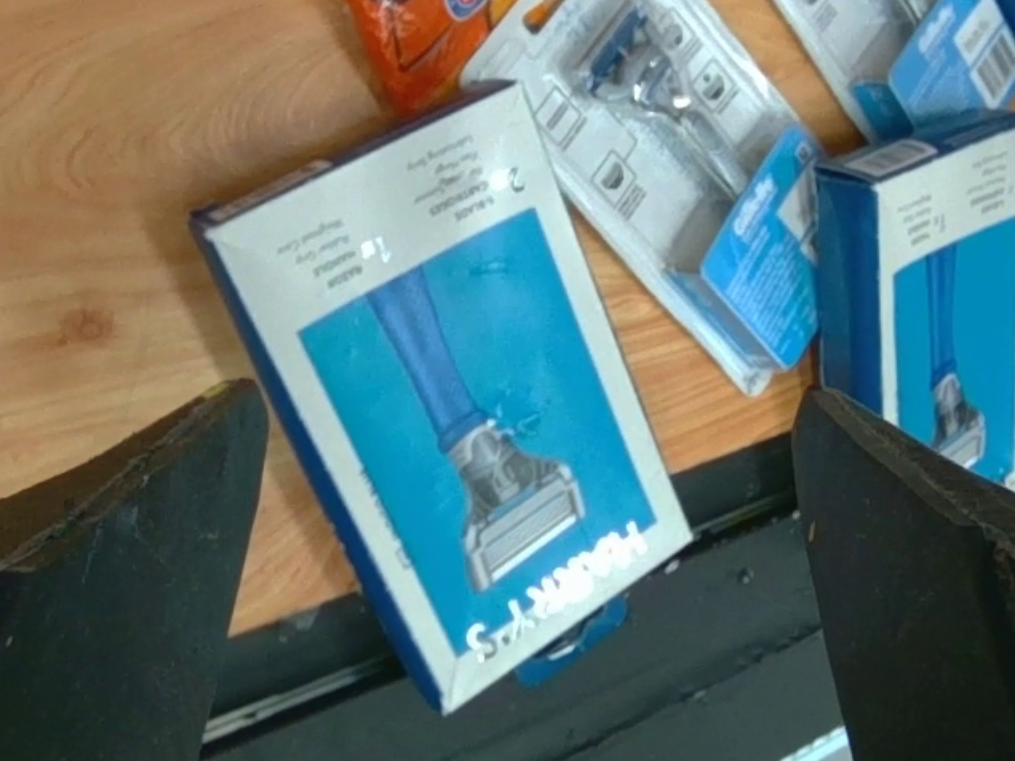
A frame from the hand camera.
How much jaw opening does the big blue pack require? -> 116 millimeters
What's the depth to the big blue pack? -> 353 millimeters
